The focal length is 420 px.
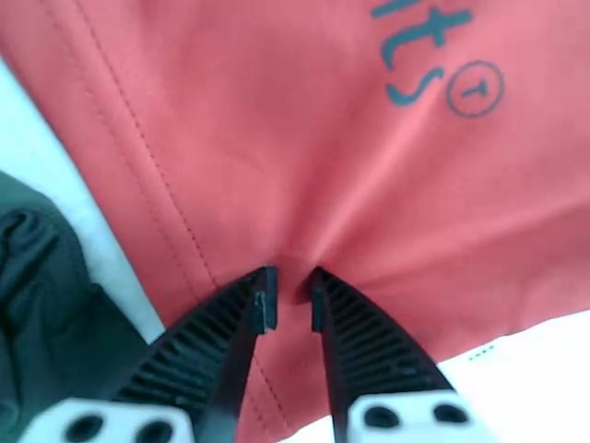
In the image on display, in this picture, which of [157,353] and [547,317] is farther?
[547,317]

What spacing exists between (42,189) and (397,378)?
0.10 metres

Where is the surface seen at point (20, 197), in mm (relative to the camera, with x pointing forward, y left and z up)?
(96, 63, 5)

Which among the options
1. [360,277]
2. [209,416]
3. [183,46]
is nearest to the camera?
[209,416]

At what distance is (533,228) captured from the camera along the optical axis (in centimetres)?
12.0

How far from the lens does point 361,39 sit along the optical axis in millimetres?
104

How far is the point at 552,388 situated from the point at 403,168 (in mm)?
87

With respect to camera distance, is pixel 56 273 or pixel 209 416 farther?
pixel 56 273

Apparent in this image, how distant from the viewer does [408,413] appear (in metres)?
0.07

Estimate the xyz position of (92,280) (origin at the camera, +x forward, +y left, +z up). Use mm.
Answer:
(116, 56, -17)

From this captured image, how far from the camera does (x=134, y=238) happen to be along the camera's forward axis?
4.37 inches

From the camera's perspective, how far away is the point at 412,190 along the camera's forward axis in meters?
0.11

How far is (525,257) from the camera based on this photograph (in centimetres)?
12.1

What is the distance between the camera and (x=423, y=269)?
11.9cm

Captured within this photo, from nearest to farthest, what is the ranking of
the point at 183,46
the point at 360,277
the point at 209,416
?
the point at 209,416 → the point at 183,46 → the point at 360,277

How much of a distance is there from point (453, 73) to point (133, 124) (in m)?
0.08

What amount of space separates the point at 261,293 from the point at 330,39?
6.6 cm

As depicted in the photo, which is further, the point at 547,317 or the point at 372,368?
the point at 547,317

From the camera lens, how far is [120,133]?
103 mm

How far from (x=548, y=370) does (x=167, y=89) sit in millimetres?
137

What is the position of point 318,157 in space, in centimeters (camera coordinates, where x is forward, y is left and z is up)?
(11.0, -0.6, 1.7)

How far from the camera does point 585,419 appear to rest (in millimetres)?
137

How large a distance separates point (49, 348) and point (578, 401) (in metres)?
0.16
